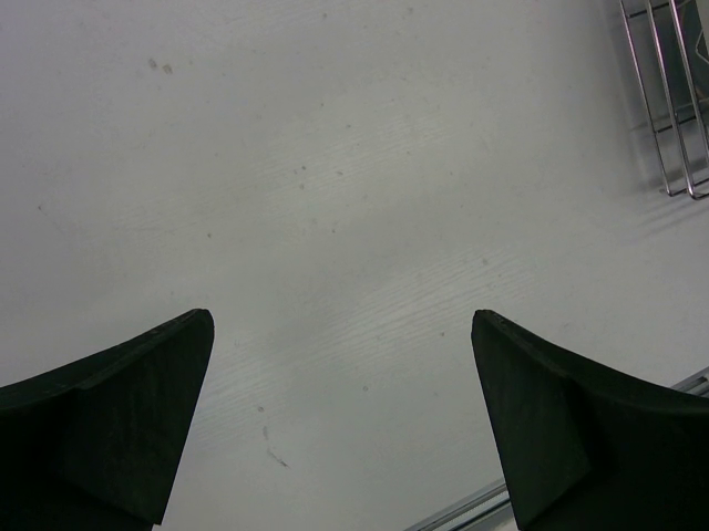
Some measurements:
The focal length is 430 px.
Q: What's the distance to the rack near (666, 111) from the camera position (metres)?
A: 0.426
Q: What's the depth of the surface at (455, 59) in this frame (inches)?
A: 14.9
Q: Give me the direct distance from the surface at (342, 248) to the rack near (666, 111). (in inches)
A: 13.9
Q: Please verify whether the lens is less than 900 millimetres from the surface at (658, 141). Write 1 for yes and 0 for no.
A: 1
